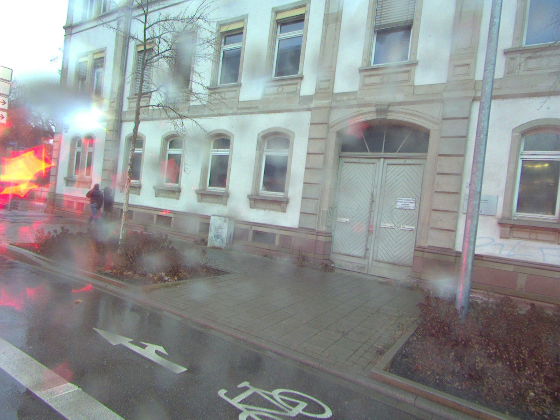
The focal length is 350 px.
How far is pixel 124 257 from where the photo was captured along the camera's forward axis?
23.0ft

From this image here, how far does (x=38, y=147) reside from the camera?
15023 millimetres

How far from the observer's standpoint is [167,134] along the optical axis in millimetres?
13712

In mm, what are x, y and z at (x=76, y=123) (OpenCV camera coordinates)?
(-9934, -4054, 17125)

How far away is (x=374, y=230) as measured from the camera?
9513 mm

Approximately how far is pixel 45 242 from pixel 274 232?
595 cm

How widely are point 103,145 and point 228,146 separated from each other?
725cm

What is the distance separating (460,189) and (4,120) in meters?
16.9

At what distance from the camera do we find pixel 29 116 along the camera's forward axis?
48.3 feet

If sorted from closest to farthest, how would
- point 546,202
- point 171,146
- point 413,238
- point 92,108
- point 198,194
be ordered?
1. point 546,202
2. point 413,238
3. point 198,194
4. point 171,146
5. point 92,108

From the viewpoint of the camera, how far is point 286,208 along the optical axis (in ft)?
34.6

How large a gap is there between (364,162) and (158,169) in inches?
328

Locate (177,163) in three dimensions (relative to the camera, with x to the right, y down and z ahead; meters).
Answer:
(-3.93, -1.73, 13.42)

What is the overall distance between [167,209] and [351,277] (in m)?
7.93

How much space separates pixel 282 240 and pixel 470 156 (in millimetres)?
5451

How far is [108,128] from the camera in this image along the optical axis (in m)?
15.5

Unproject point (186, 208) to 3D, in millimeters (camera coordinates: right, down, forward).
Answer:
(-3512, -38, 12952)

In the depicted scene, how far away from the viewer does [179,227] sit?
511 inches

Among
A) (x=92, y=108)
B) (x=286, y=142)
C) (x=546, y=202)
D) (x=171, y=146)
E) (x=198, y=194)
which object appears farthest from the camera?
(x=92, y=108)

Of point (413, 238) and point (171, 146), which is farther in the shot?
point (171, 146)

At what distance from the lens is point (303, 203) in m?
10.2

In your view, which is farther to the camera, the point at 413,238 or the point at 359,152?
the point at 359,152

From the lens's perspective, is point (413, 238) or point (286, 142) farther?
point (286, 142)
